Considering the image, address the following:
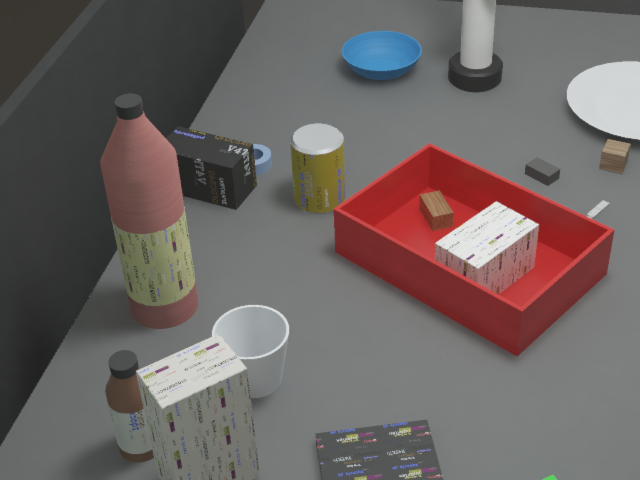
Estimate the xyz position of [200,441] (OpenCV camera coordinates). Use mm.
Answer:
(-121, 204, 1095)

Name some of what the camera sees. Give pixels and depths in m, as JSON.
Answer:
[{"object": "bottle", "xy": [149, 219], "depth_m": 1.256}, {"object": "block", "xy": [436, 210], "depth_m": 1.485}]

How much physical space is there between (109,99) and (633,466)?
885 mm

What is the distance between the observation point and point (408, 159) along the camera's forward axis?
4.927 ft

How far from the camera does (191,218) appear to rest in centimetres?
154.0

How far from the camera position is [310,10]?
2013 millimetres

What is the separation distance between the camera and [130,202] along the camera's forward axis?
1.240m

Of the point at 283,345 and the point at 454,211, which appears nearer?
the point at 283,345

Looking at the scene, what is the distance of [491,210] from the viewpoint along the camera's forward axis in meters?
1.403

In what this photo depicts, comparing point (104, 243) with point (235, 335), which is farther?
point (104, 243)

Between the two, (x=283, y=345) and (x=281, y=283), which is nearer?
(x=283, y=345)

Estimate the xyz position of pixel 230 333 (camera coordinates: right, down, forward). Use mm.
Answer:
(-106, 111, 1280)

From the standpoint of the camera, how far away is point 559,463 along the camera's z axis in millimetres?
1178

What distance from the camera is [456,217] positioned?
4.964 ft

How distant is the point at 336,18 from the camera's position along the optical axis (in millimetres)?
1985

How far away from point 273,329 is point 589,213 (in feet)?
1.661

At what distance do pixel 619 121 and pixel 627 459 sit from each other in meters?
0.670

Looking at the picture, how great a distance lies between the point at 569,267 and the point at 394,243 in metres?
0.218
